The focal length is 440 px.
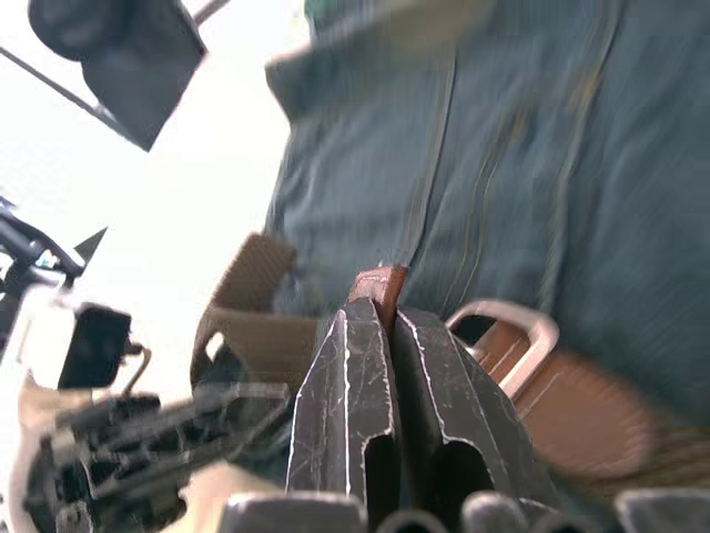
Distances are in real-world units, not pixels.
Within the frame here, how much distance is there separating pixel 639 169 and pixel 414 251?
10.3 centimetres

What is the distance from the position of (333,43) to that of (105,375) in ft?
0.942

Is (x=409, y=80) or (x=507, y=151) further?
(x=409, y=80)

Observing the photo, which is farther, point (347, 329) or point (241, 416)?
point (241, 416)

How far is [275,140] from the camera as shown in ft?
1.378

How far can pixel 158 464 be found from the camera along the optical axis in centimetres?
17.0

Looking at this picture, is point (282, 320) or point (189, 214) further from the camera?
point (189, 214)

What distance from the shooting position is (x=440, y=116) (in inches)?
10.56

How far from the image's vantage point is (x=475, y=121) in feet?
0.798

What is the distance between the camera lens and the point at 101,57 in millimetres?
960

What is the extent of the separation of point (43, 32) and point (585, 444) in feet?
3.898

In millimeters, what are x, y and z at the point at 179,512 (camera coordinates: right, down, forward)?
(-72, 99, 175)

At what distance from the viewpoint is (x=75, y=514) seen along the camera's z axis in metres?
0.151

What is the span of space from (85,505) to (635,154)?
0.798 ft

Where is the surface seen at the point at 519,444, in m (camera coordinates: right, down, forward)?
(0.023, 0.025, 0.061)

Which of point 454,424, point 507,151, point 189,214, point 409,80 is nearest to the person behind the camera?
point 454,424

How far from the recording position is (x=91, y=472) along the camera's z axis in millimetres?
163

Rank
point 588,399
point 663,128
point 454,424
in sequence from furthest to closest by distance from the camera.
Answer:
1. point 663,128
2. point 588,399
3. point 454,424

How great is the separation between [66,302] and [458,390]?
0.208 meters

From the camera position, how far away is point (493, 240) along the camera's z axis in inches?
7.58

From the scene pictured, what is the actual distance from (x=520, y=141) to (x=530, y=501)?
0.190 metres

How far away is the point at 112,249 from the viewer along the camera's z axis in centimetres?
60.6

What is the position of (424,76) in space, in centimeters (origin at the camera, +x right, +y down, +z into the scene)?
(4.7, -13.0, 29.6)
